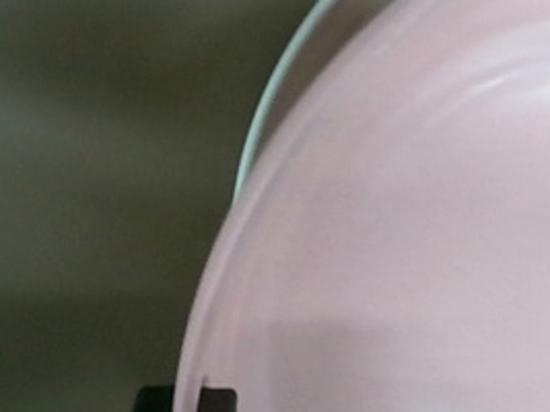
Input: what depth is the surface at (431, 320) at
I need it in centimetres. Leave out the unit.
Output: 16.0
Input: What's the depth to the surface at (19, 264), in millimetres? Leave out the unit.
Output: 221
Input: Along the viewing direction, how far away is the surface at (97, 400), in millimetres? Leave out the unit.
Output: 244
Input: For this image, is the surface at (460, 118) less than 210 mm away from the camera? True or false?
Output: True
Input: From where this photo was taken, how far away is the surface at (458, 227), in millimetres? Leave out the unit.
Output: 154
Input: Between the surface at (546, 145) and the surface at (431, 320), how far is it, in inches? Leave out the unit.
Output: 1.6
